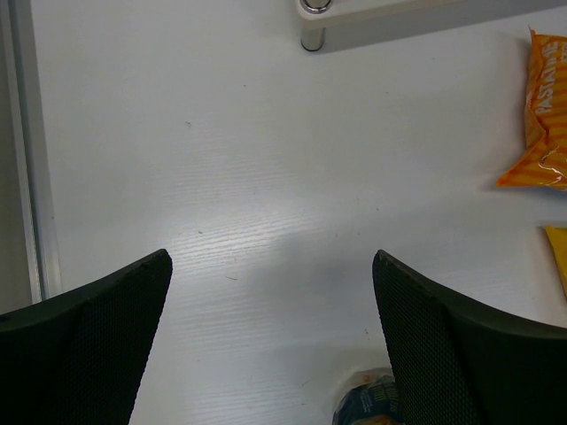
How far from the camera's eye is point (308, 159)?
0.37 meters

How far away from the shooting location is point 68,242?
36.0 centimetres

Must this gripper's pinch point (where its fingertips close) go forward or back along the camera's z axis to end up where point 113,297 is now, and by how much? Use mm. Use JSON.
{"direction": "back", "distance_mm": 50}

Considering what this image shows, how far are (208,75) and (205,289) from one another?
228 millimetres

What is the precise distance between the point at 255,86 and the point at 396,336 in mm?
321

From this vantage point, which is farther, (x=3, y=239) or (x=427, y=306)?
(x=3, y=239)

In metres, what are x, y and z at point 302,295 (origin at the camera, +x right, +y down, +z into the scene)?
(0.019, 0.081, 0.354)

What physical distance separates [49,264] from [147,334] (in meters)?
0.31

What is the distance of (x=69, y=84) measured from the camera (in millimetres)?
375

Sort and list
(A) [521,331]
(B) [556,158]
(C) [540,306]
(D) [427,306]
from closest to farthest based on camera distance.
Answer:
(A) [521,331], (D) [427,306], (B) [556,158], (C) [540,306]

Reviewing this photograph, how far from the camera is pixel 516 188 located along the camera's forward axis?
0.36 metres

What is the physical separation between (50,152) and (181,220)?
161 mm

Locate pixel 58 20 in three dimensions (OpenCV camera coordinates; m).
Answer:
(-0.248, -0.216, 0.381)

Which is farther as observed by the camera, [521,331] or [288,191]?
[288,191]

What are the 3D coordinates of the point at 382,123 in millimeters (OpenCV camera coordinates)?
(105, -98, 368)

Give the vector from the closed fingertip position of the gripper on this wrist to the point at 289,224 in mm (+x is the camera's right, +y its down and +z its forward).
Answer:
(12, -8, 211)

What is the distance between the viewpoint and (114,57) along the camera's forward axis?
0.38 m

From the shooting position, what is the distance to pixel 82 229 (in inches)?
14.23

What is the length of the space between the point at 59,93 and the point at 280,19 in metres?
0.25

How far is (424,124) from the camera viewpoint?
0.37 m

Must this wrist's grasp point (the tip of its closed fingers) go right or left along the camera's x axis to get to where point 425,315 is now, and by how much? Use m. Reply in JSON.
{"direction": "right", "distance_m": 0.043}

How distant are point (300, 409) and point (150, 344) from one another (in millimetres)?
274

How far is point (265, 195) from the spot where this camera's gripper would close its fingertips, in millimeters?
217

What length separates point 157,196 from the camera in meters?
0.36

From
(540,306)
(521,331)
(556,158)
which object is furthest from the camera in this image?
(540,306)

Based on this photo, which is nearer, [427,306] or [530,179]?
[427,306]

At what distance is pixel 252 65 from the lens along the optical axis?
0.38m
